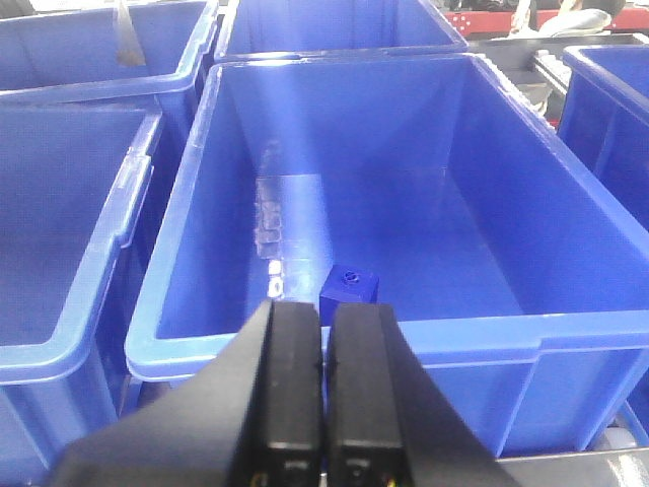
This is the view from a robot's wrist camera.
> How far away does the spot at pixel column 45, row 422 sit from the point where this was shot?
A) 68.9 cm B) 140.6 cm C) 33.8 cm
C
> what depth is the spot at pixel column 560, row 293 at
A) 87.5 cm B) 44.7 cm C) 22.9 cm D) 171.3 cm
B
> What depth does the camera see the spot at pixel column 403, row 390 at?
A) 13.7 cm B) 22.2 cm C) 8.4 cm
C
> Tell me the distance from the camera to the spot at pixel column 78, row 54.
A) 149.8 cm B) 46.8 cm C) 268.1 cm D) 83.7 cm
D
